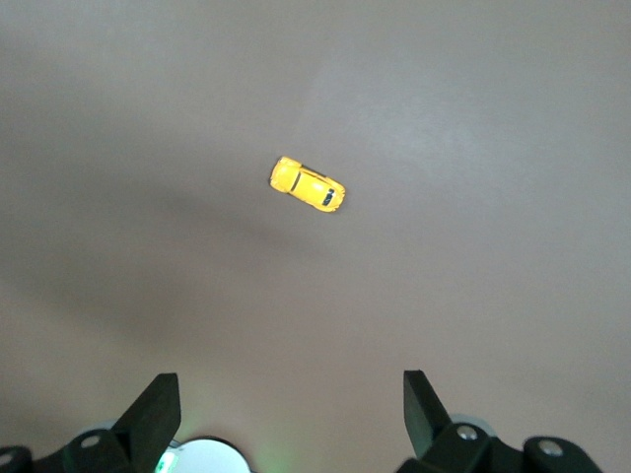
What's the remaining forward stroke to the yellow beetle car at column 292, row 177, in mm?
364 millimeters

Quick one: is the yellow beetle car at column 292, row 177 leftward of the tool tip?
yes

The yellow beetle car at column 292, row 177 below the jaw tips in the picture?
no

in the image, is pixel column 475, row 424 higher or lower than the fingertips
lower

